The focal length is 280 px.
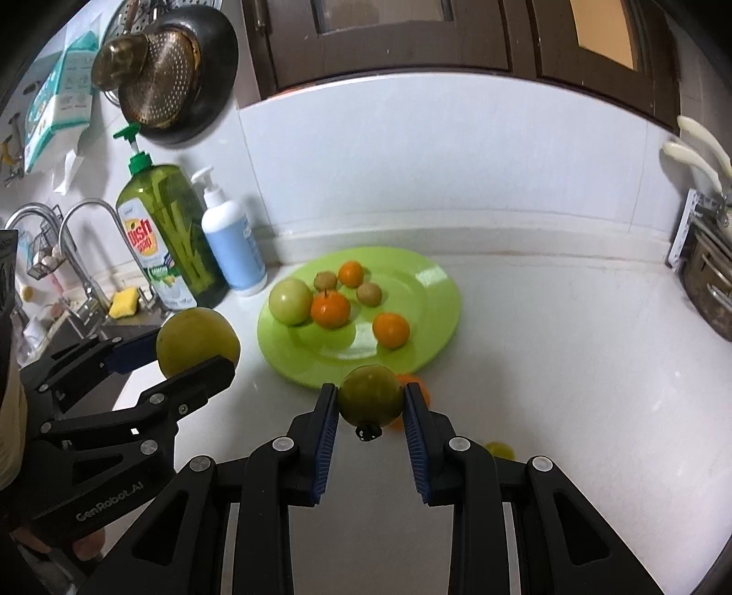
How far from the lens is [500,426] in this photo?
19.7cm

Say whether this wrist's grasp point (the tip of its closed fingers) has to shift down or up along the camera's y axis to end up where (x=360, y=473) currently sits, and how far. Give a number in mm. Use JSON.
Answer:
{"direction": "down", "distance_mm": 82}

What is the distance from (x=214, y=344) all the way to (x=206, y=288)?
0.271 m

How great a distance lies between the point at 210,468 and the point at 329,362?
7.80 inches

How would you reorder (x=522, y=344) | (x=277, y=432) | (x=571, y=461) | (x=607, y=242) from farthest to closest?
(x=607, y=242) > (x=522, y=344) > (x=277, y=432) > (x=571, y=461)

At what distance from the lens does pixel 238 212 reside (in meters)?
0.305

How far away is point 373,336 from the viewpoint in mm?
260

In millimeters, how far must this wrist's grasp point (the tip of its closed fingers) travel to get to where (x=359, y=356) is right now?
136

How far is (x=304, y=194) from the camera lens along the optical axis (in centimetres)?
35.7

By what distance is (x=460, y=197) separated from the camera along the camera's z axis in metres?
0.336

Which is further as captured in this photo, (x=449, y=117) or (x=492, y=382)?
(x=449, y=117)

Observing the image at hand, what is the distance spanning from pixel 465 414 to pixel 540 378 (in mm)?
83

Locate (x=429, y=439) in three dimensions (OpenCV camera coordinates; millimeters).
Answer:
(18, 37, 77)

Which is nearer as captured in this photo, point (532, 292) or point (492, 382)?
point (492, 382)

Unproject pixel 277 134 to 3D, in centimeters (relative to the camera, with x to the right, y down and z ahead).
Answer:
(-12.0, -23.2, 29.7)

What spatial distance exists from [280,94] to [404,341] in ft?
1.125

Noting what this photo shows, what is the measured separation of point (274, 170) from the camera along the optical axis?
0.333 metres

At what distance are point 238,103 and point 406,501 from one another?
466mm

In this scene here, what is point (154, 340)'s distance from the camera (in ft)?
0.442

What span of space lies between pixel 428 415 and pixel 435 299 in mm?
217

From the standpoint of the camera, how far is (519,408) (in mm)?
204

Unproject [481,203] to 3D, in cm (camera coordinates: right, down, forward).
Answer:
(15.0, -14.9, 33.7)

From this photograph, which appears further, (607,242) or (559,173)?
(607,242)

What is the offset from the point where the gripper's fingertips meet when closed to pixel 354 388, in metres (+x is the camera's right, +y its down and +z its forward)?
(-0.007, -0.008, -0.023)

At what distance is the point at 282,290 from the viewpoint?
0.282 metres

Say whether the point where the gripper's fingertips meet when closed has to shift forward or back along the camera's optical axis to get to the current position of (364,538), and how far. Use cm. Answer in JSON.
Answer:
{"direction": "forward", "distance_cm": 2.0}

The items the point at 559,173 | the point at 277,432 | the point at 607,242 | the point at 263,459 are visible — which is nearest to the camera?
the point at 263,459
